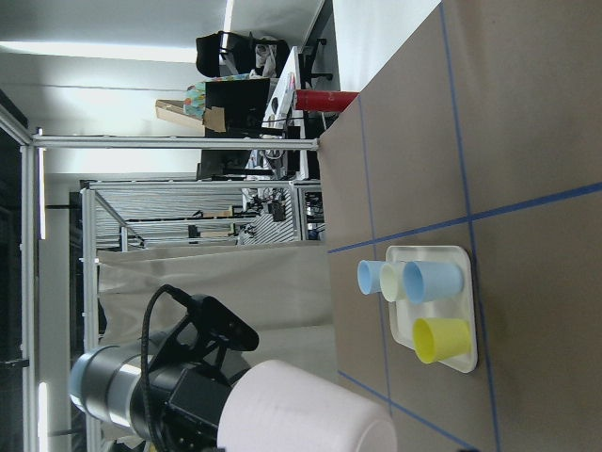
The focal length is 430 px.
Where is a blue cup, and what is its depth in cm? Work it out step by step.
Position in the image: (429, 282)
Edges: (405, 284), (462, 273)
Size in pixels = √((462 − 405)² + (284 − 273)²) = 58 px
True size ≈ 10.0 cm
Distance = focal length × true size ÷ size in pixels = 430 × 10.0 ÷ 58 = 74.1 cm
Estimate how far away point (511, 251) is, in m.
0.643
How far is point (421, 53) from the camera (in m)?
0.858
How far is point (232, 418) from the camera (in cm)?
29.5
